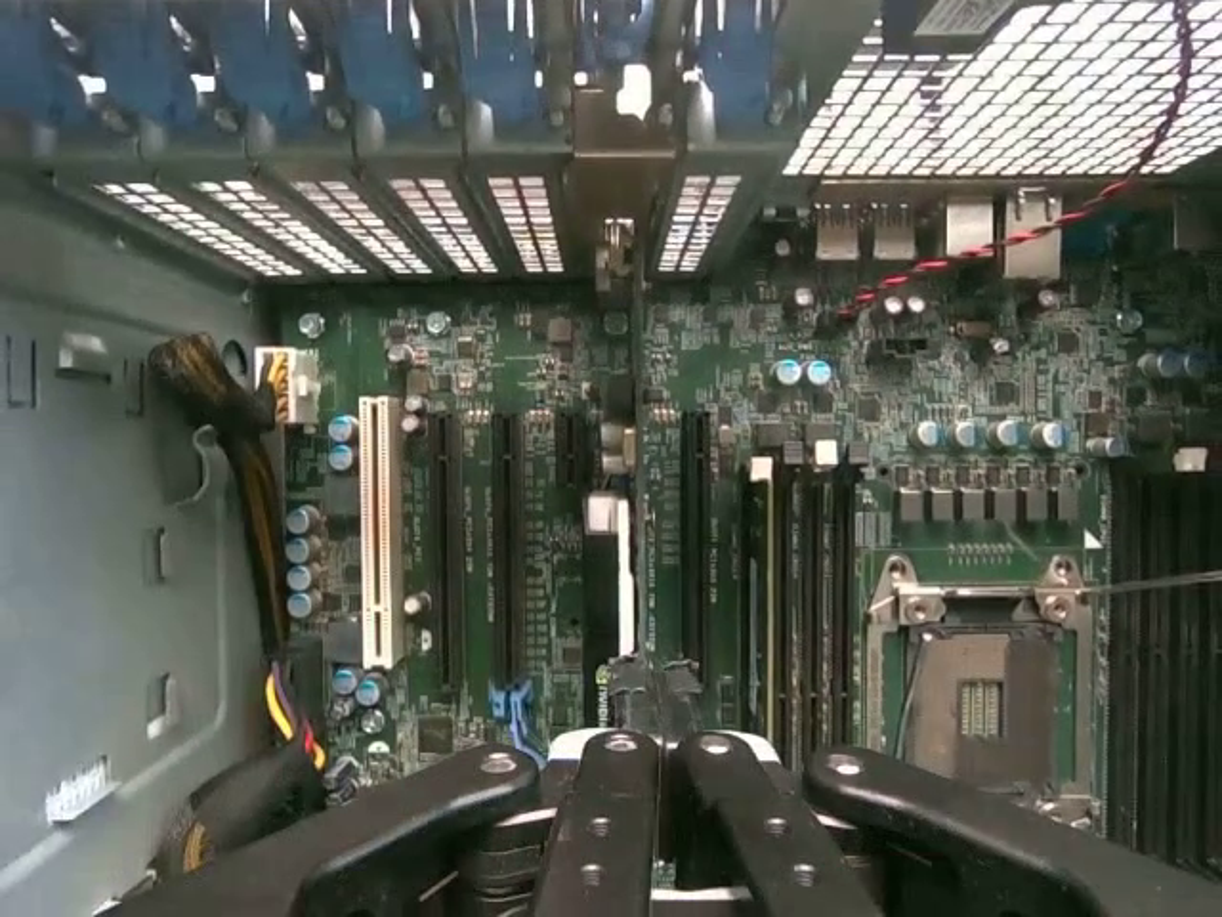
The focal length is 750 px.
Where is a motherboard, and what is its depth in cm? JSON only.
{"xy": [770, 486], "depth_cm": 22.0}
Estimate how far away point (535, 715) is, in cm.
25.0
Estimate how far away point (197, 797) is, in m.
0.188
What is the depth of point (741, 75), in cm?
13.0
